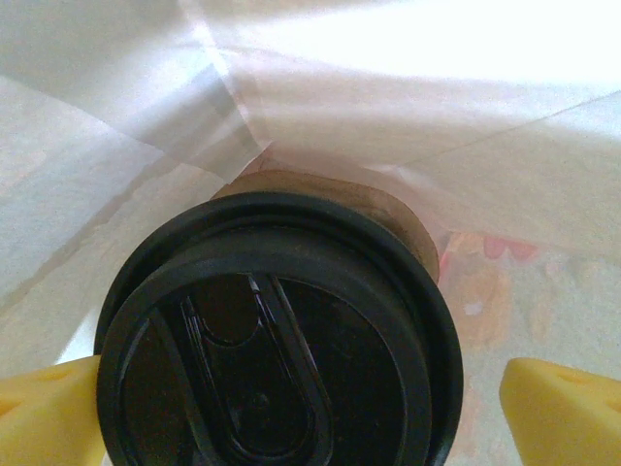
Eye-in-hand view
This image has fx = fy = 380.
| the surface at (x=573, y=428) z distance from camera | 7.0 cm |
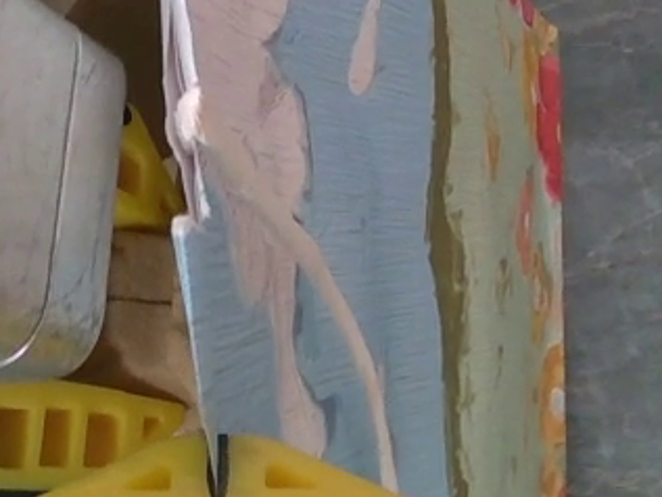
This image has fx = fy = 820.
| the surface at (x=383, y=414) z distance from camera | 14.5 cm |
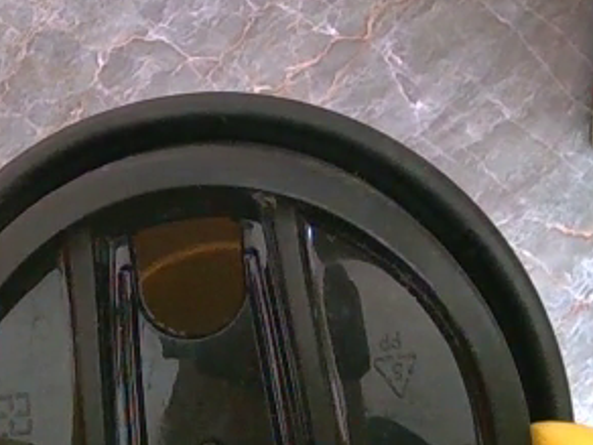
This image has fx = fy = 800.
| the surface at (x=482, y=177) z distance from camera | 22.0 cm |
